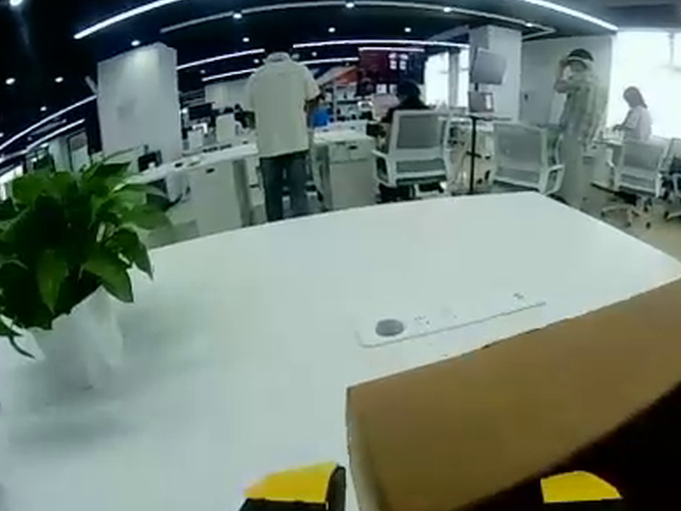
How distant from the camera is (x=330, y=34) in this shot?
5.915 m

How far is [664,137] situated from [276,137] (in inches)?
175.79

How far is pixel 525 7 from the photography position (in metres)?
4.087

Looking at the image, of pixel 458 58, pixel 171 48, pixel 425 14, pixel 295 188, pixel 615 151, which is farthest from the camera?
pixel 458 58

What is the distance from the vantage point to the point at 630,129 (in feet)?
9.579

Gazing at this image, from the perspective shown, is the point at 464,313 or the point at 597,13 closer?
the point at 464,313

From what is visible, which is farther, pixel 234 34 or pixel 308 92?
pixel 234 34

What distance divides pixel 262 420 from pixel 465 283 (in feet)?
1.271

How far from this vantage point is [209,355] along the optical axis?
488 mm

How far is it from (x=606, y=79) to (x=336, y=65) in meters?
4.539

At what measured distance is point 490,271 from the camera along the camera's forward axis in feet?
2.014

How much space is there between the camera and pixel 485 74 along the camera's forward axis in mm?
3054

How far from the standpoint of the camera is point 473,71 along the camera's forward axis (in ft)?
9.823

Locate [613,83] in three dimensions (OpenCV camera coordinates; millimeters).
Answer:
(3612, -2660, 3812)

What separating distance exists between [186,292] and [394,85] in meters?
2.956

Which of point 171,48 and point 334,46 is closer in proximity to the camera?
point 171,48

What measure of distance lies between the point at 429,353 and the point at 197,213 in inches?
115.76

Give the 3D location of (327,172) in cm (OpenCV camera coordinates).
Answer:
(-12.7, -68.9, 307.4)

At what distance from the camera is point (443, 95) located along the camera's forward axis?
6442 mm

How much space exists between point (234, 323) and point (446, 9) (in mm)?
5873

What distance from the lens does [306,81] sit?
7.922 feet

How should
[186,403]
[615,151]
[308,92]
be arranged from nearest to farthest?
[186,403] < [308,92] < [615,151]

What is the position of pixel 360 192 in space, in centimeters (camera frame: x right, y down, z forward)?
(16.0, -54.0, 315.8)
